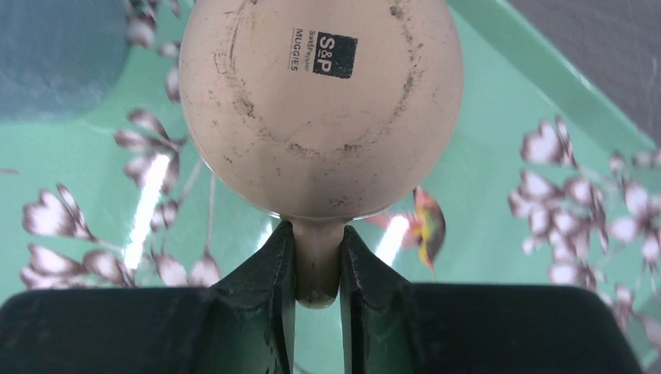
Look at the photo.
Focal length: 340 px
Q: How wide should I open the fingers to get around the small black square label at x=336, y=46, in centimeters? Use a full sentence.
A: Side to side, the width of the small black square label at x=336, y=46 is about 1.0 cm.
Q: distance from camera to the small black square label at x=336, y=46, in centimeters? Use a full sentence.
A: The distance between the lens and the small black square label at x=336, y=46 is 8.5 cm.
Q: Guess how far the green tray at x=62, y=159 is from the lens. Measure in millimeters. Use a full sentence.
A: Along the camera's viewing axis, the green tray at x=62, y=159 is 175 mm out.
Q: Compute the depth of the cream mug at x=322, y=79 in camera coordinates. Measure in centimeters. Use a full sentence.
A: The cream mug at x=322, y=79 has a depth from the camera of 8.6 cm.
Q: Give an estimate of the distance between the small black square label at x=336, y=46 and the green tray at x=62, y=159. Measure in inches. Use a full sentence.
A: As the crow flies, the small black square label at x=336, y=46 to the green tray at x=62, y=159 is 6.6 in.
